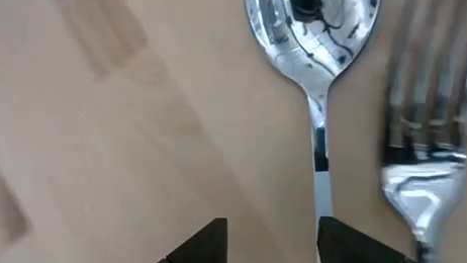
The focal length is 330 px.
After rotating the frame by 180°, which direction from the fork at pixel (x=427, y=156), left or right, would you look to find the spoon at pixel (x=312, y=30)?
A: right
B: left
A
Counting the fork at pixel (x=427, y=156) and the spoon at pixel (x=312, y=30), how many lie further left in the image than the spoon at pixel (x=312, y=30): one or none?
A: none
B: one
A
